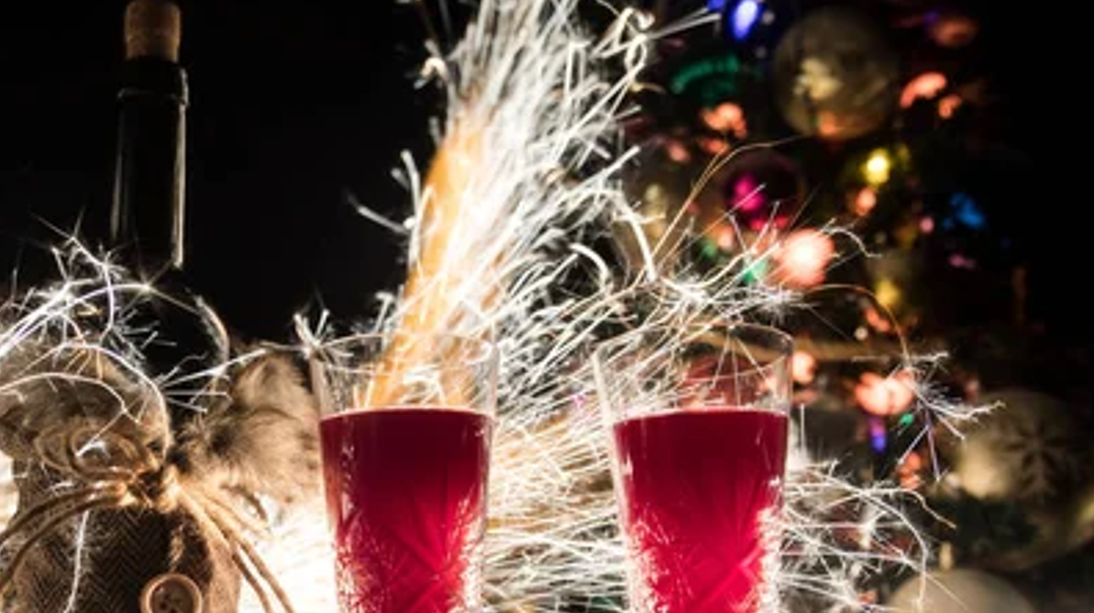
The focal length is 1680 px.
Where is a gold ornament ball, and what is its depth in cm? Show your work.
Location: (1034, 473)
Endpoints: (993, 396), (1076, 548)
Size in the image = √((1076 - 993)² + (548 - 396)²) = 173 px
Actual size ≈ 7.7 cm
Distance = focal length · actual size / size in the image = 1680 · 7.7 / 173 = 74.8 cm
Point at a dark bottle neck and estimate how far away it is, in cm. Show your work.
Location: (150, 167)
Endpoints: (147, 274), (153, 59)
Size in the image = √((153 - 147)² + (274 - 59)²) = 215 px
Actual size ≈ 7.3 cm
Distance = focal length · actual size / size in the image = 1680 · 7.3 / 215 = 57.0 cm
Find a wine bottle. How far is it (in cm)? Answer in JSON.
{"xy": [161, 213], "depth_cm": 56.9}
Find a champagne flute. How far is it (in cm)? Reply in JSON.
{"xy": [703, 581], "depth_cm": 50.7}
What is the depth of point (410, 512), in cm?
51.4
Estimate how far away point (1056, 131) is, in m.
0.85
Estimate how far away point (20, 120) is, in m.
0.91
